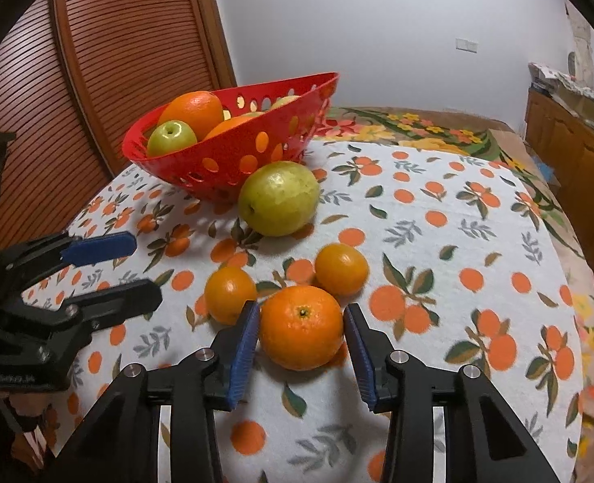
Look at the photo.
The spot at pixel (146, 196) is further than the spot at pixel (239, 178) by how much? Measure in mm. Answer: 109 mm
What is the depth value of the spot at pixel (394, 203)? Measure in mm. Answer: 217 mm
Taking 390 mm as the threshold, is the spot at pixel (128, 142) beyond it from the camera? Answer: Nope
